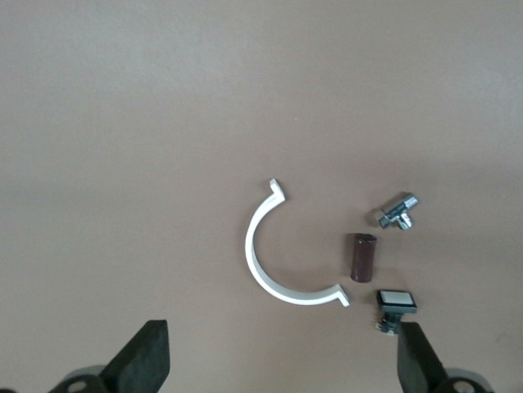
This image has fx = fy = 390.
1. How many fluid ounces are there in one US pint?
One US pint contains 16 US fluid ounces.
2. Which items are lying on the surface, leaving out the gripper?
A white curved piece, a shiny metal fitting, a dark brownish-red cylinder and a small black item with a pale top are on the surface.
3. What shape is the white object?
It is an open curve, like a letter C or a crescent.
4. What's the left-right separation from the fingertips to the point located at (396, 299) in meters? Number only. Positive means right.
+0.131
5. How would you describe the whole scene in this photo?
A plain beige-grey surface fills most of the view, with a few small objects grouped to the right of the middle. The dark fingers of a gripper reach in from the bottom edge, one on the left and one on the right.
